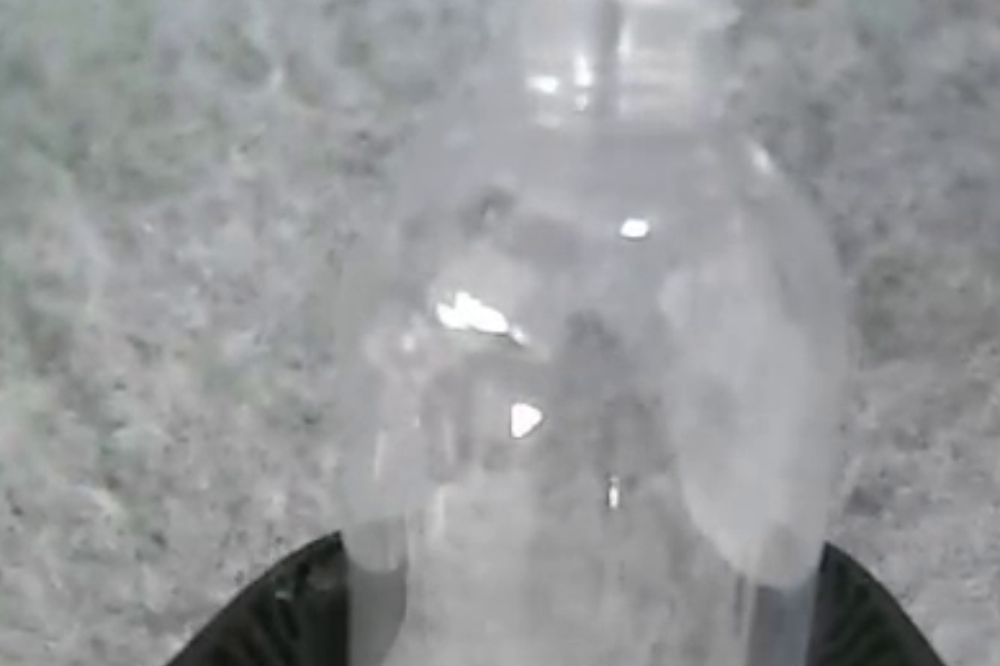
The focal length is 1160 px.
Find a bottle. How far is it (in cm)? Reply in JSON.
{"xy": [600, 356], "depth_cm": 12.5}
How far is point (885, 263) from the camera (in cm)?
13.4
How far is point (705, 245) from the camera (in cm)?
12.3
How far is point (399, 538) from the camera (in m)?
0.132
